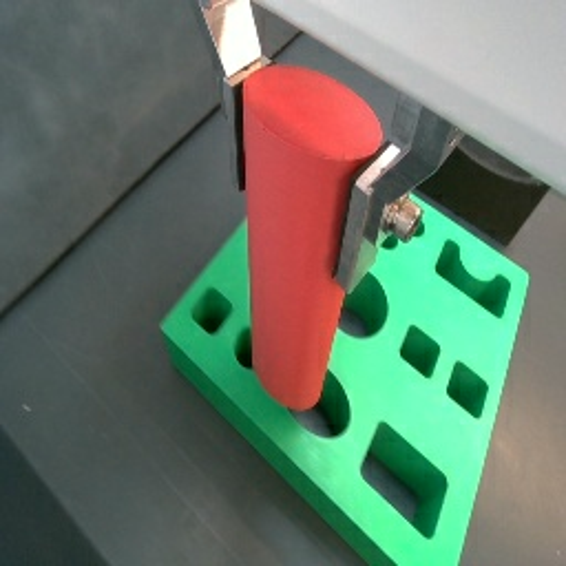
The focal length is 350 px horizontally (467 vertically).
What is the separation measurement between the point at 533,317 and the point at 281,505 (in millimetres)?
289

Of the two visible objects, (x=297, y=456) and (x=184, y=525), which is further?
(x=184, y=525)

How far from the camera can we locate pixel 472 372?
0.264 meters

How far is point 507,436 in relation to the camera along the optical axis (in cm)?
29.1

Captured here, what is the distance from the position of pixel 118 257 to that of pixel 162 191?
0.256 ft

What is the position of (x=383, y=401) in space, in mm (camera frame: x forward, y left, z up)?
(247, -77, -62)

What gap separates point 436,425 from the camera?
9.54 inches

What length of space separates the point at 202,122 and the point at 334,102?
0.348 m

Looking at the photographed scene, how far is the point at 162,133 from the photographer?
40.2 centimetres

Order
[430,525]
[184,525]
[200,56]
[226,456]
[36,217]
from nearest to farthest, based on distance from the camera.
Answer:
[430,525] < [184,525] < [226,456] < [36,217] < [200,56]

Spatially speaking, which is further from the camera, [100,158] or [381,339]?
[100,158]

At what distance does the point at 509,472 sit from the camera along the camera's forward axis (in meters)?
0.279

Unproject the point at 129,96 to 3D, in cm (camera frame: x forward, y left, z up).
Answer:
(37.2, 15.9, 15.4)

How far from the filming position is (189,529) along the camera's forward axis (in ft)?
0.810

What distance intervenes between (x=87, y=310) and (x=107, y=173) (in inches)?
4.54

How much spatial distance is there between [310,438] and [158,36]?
1.192 feet

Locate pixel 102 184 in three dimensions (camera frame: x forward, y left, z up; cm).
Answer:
(36.0, 18.1, 7.9)

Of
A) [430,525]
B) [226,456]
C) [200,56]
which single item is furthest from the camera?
[200,56]

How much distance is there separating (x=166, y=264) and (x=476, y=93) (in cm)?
31.7

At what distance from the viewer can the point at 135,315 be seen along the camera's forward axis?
31.7cm

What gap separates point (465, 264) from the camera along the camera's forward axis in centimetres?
30.7

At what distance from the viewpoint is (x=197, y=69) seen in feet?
1.401

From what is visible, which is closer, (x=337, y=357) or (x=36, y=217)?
(x=337, y=357)
